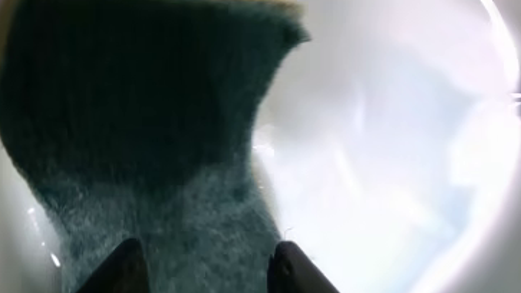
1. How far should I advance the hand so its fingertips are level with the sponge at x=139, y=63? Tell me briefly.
Approximately 3.3 cm.
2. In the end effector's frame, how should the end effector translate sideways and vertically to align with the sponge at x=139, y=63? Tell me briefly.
The gripper should go 1.5 cm left and 3.1 cm up.
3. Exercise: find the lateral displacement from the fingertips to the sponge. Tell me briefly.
1.5 cm left, roughly.
